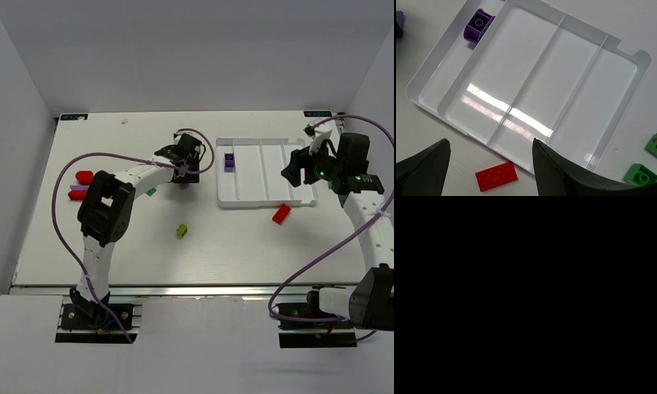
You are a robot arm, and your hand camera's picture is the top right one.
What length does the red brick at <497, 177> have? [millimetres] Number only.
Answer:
64
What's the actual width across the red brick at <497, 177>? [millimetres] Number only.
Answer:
32
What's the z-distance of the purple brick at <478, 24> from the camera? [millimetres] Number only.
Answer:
347
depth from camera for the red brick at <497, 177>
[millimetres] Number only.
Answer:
319
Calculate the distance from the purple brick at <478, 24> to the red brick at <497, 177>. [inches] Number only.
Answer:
10.4
